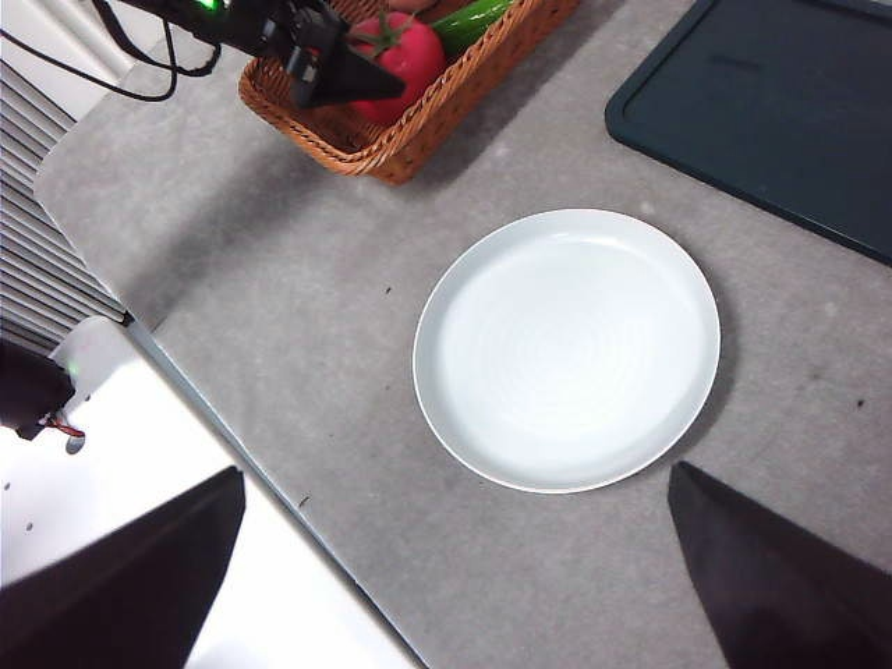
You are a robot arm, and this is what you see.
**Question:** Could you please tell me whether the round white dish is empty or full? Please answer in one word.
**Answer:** Empty

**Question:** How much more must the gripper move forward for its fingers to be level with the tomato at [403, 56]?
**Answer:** ~0.399m.

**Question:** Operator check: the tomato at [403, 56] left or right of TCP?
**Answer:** Left.

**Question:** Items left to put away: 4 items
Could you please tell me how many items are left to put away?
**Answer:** There are 4 items left to put away.

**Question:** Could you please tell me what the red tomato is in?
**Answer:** A brown wicker basket

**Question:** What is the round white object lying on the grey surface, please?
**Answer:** A white plate

